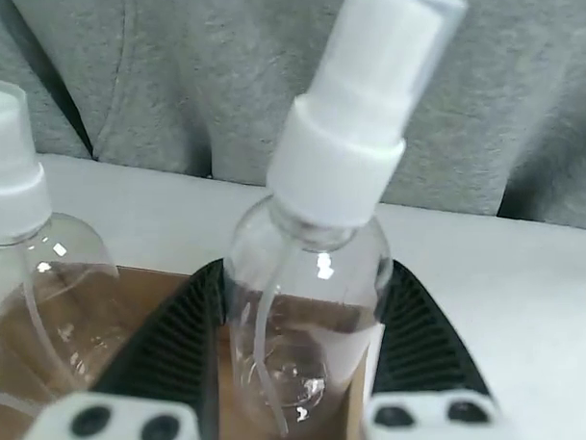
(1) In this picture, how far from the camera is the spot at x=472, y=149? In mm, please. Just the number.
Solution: 263
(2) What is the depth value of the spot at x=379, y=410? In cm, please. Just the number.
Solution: 7.5
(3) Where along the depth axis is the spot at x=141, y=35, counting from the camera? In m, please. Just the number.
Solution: 0.243
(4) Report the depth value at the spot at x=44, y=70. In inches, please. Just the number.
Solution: 11.3
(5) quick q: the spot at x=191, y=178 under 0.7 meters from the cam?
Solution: Yep.
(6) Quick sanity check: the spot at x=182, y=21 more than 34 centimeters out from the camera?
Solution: Nope.
